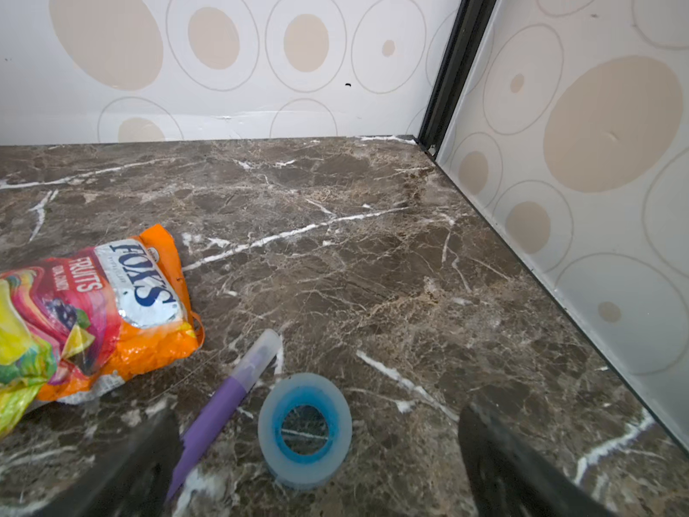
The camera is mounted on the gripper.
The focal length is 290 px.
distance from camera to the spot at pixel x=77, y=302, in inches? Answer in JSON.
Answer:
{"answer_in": 5.5}
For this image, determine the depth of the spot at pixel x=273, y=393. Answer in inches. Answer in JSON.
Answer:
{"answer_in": 6.2}
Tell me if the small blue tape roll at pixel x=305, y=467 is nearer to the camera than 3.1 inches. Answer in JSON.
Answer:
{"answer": false}
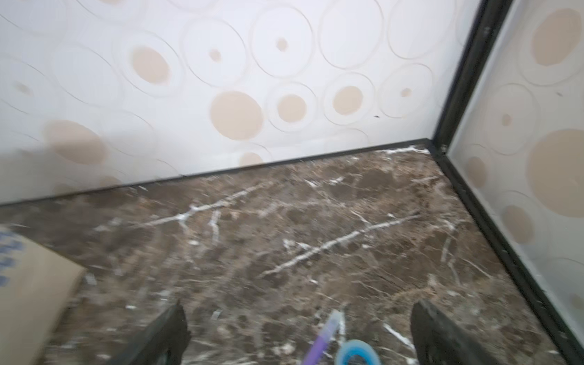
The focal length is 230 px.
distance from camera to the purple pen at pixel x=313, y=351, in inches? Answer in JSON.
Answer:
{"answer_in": 10.9}
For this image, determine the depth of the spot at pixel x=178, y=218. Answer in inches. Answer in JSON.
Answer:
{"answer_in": 17.9}
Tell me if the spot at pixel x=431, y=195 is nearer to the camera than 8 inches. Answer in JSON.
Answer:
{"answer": false}
